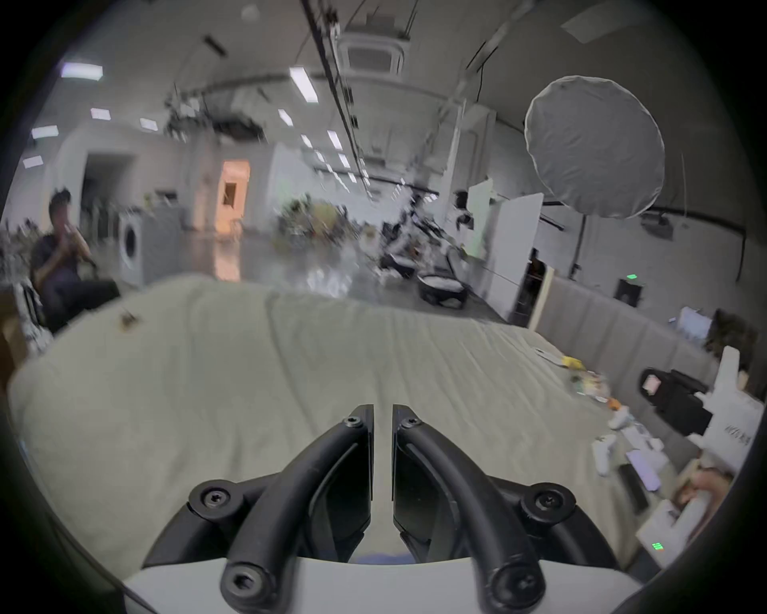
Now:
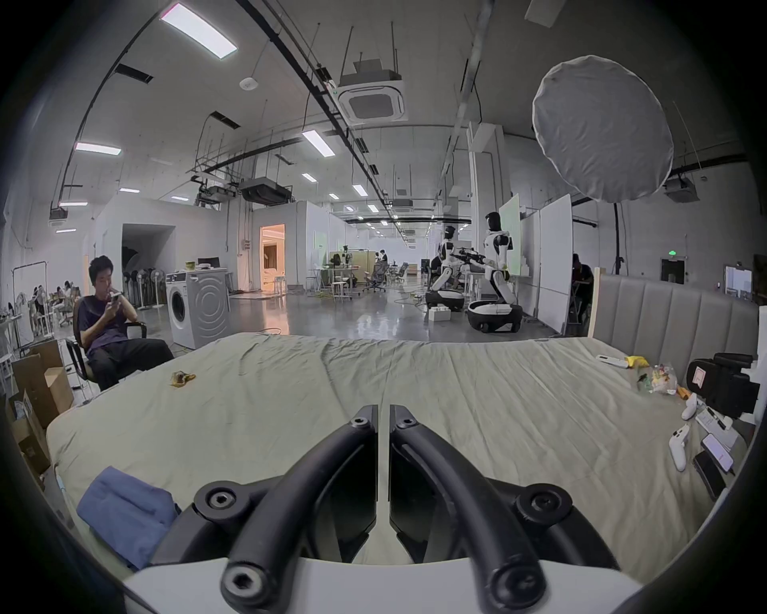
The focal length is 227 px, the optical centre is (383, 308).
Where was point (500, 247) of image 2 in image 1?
[462, 225]
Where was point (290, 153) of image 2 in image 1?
[272, 90]
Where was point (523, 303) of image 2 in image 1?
[473, 284]
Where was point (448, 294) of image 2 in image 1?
[402, 260]
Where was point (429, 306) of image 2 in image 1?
[381, 269]
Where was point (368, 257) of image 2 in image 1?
[329, 209]
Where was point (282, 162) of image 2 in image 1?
[261, 98]
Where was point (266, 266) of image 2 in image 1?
[224, 205]
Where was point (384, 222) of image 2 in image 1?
[351, 176]
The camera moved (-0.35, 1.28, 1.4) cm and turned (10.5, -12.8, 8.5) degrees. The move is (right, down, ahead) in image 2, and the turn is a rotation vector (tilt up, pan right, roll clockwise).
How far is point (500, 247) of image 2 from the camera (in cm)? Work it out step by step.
In image 1: (462, 225)
Lens distortion: too large to triangulate
Estimated depth ≈ 250.9 cm
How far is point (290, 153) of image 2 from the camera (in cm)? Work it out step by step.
In image 1: (272, 90)
Lens distortion: too large to triangulate
Estimated depth ≈ 572.2 cm
